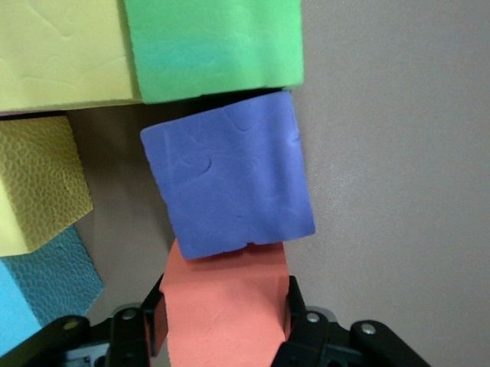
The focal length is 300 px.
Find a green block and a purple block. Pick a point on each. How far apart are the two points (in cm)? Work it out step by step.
Green block: at (197, 47), depth ≈ 10.3 cm
Purple block: at (227, 164), depth ≈ 11.6 cm
Offset across the image ≈ 4.1 cm
Depth offset = 11.6 − 10.3 = 1.3 cm
Total distance = √(offset across the image² + depth offset²) = √(4.1² + 1.3²) = 4.3 cm
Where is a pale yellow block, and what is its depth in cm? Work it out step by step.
Pixel: (44, 195)
Edges: (46, 117), (46, 241)
Apparent span = 241 − 117 = 124 px
Actual span ≈ 6.4 cm
Depth = focal length × actual span ÷ apparent span = 300 × 6.4 ÷ 124 = 15.5 cm
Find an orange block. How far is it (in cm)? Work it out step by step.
Pixel: (225, 298)
Edges: (166, 303), (284, 303)
Apparent span = 284 − 166 = 118 px
Actual span ≈ 5.3 cm
Depth = focal length × actual span ÷ apparent span = 300 × 5.3 ÷ 118 = 13.5 cm
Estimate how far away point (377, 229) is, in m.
0.181
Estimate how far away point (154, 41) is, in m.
0.103
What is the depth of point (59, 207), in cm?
15.5
